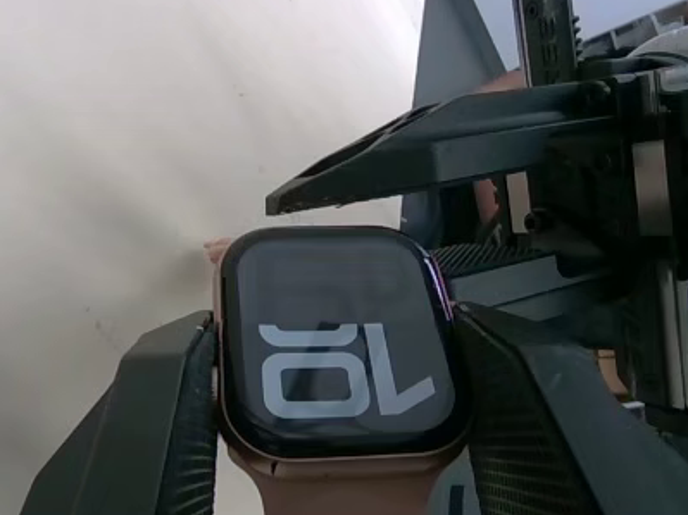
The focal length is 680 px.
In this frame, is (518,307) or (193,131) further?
(193,131)

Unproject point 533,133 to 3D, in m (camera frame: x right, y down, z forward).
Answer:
(0.034, -0.023, 0.128)

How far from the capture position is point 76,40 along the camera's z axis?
0.183 metres

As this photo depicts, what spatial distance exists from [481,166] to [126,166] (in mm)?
108

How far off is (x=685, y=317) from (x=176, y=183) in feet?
0.457

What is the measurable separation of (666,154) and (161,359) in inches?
4.02

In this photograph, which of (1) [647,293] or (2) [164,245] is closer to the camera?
(1) [647,293]

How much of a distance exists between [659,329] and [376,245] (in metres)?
0.076

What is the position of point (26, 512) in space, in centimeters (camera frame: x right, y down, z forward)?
(-2.9, 2.4, 5.9)

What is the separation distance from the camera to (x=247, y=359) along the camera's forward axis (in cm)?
8.8

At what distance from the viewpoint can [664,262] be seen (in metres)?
0.138

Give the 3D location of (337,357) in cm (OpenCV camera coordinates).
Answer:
(-0.1, 1.3, 9.1)

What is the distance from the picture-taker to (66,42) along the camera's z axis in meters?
0.179

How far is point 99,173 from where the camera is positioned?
6.94 inches

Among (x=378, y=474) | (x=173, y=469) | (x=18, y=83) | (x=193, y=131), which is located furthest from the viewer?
(x=193, y=131)

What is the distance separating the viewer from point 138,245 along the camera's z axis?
0.181m

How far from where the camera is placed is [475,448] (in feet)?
0.301

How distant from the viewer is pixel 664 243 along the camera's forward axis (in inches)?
5.36

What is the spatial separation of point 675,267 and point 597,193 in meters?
0.020

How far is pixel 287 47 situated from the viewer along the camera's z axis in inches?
11.49

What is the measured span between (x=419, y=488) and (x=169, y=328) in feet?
0.130

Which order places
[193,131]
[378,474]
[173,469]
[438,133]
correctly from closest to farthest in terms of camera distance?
[173,469] < [378,474] < [438,133] < [193,131]
